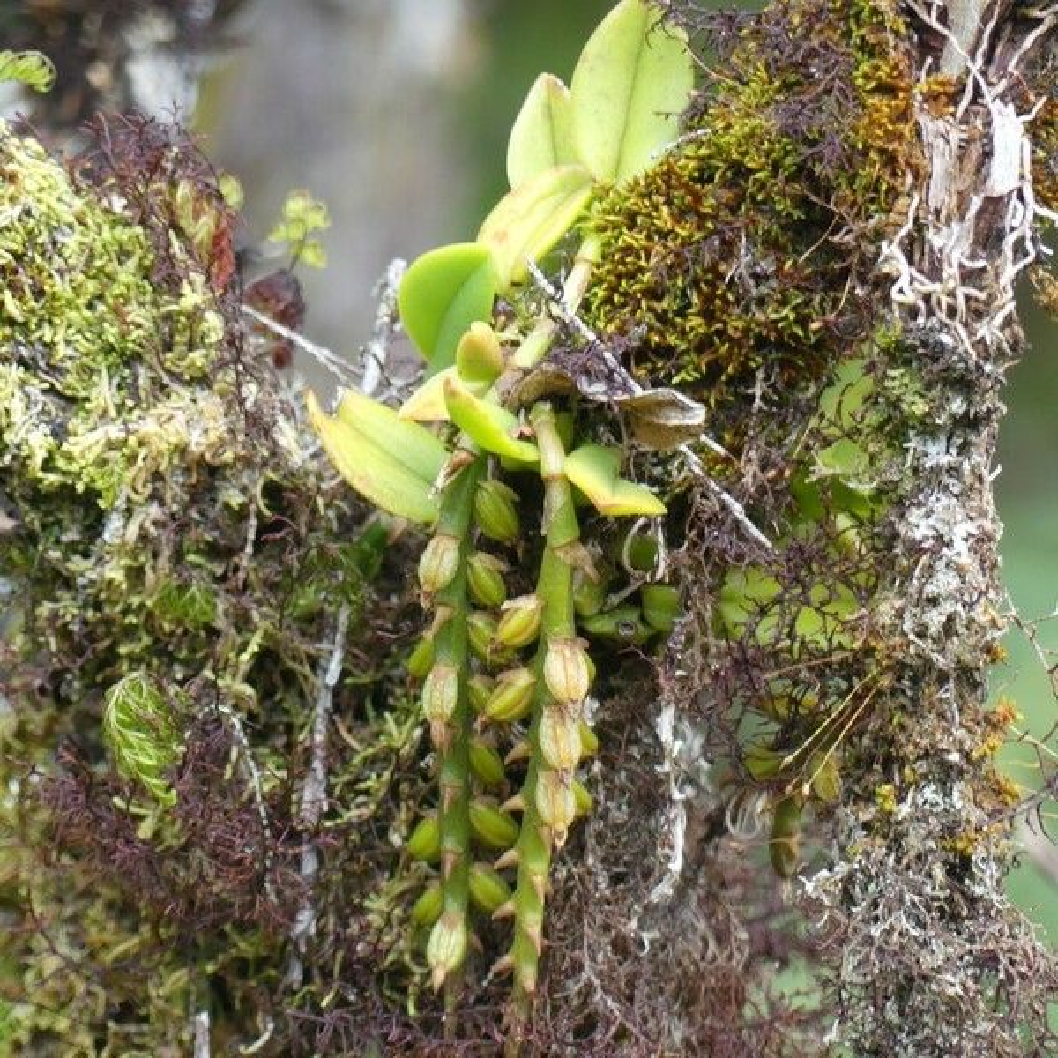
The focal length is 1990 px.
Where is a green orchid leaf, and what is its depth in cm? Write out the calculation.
Pixel: (379, 462)
Opposite edges: (307, 402), (436, 508)
Size in the image = √((436 - 307)² + (508 - 402)²) = 167 px
Real size ≈ 2.0 cm
Depth = focal length · real size / size in the image = 1990 · 2.0 / 167 = 23.8 cm
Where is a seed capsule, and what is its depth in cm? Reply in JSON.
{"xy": [447, 947], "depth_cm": 23.6}
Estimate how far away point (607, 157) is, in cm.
25.7
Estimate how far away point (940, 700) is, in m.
0.228
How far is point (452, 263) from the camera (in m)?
0.246
